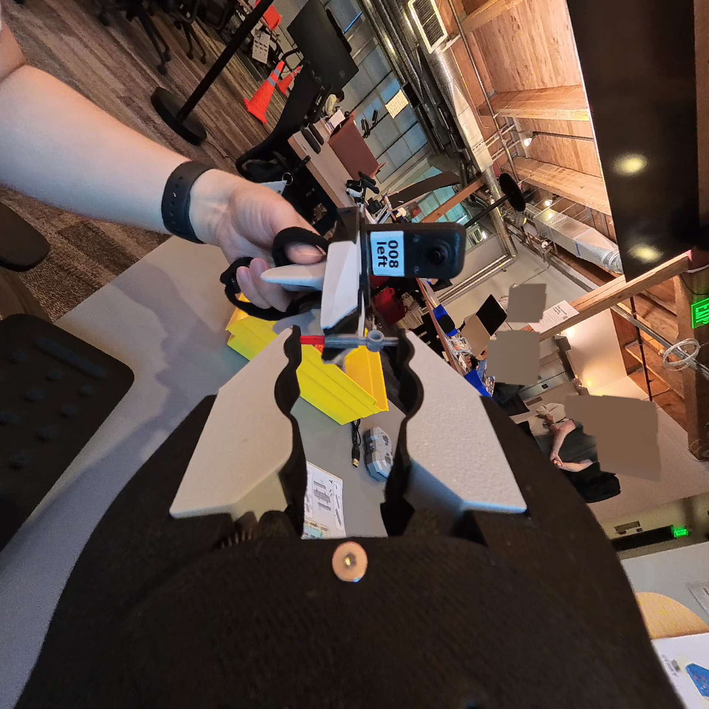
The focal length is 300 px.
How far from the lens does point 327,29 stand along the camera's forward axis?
15.765ft

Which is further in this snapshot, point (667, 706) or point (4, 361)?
point (4, 361)

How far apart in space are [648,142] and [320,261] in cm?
335.3

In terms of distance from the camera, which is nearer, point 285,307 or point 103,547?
point 103,547

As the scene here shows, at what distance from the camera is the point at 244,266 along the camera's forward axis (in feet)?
0.742

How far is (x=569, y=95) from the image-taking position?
3638 mm

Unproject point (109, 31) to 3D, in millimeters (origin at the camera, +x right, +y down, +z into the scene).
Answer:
(-1702, -2257, 2087)

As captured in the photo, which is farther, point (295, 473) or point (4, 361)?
point (4, 361)

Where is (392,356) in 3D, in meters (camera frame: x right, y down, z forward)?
(0.456, 0.025, 3.442)

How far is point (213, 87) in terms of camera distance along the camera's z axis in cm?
330.4

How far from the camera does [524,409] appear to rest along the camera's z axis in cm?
346.8

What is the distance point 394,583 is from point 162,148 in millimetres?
325

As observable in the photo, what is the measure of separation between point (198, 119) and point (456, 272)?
304.7 cm

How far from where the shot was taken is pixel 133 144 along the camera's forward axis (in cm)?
23.5

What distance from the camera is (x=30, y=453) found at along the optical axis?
205 millimetres

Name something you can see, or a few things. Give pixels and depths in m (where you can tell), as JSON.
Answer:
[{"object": "black cable", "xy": [357, 449]}, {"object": "printed sheet", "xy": [322, 499], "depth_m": 0.431}, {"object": "grey table", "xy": [173, 326], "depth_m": 0.379}, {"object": "black band", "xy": [180, 199]}]

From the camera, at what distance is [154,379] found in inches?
12.74

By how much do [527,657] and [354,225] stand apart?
0.616 ft
